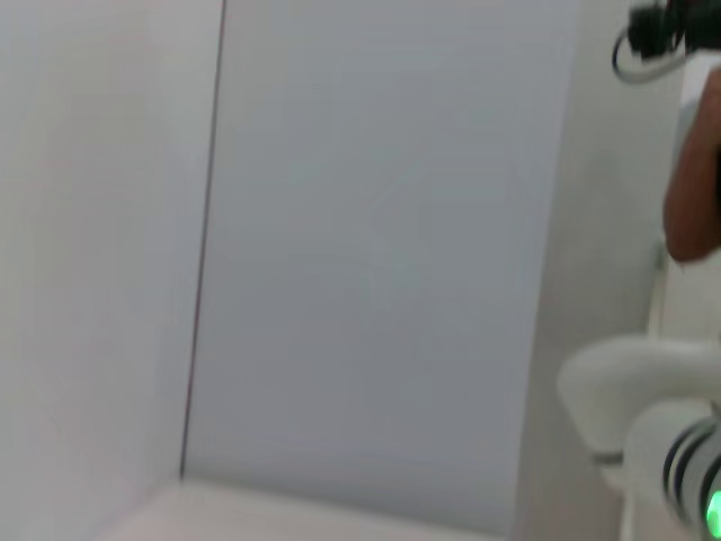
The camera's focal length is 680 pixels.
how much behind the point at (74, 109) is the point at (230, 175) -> 9.4 inches
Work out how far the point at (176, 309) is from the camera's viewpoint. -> 29.2 inches
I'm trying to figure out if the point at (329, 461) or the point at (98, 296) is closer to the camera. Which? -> the point at (98, 296)
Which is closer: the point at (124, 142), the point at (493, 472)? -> the point at (124, 142)
